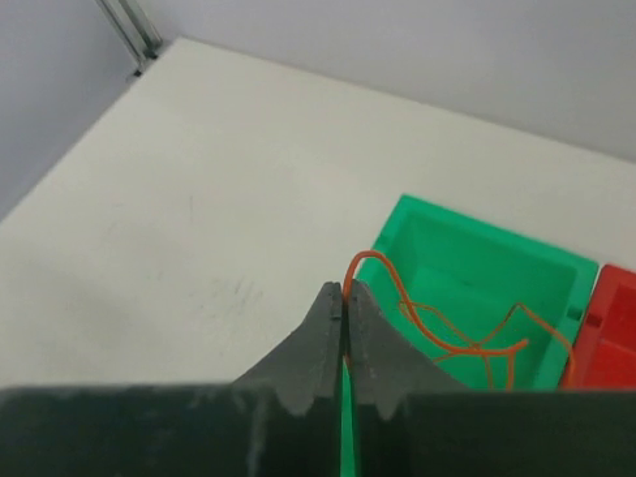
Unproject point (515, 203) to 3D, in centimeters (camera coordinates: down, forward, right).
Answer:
(-2.7, 38.2, 15.2)

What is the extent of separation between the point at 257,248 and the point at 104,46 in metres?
0.36

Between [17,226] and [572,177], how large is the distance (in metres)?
0.50

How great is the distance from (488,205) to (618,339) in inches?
5.28

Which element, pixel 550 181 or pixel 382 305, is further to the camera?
pixel 550 181

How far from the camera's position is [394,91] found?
1.529 ft

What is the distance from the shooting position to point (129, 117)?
54.2 centimetres

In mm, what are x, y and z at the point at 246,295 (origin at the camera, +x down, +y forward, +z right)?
(44, 399, -54)

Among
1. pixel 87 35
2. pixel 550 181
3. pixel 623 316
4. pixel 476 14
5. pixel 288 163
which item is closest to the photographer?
pixel 623 316

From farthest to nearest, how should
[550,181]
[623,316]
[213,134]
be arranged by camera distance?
[213,134] > [550,181] > [623,316]

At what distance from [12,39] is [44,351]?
0.32 m

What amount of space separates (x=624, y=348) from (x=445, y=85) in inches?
9.72

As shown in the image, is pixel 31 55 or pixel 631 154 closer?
pixel 631 154

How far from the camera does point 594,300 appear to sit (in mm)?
254

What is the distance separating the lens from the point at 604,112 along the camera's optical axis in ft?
1.17

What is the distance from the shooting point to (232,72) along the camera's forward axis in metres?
0.54

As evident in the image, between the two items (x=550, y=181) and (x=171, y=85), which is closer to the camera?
(x=550, y=181)

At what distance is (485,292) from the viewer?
1.139 ft

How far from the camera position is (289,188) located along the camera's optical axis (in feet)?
1.45

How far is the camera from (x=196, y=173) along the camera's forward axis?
0.48 metres

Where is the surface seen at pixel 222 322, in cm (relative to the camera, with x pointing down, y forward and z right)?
(6.4, 39.1, -7.2)

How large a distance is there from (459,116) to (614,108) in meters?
0.13

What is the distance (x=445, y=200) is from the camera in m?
0.40
